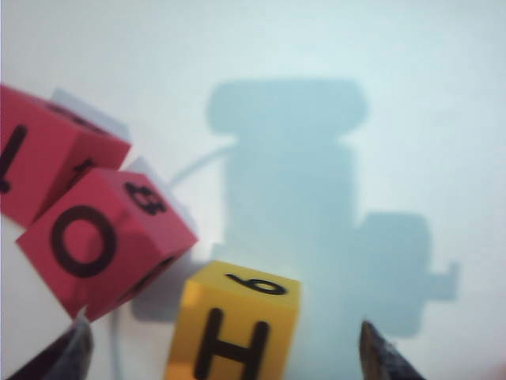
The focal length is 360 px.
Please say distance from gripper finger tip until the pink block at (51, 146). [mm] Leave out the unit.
116
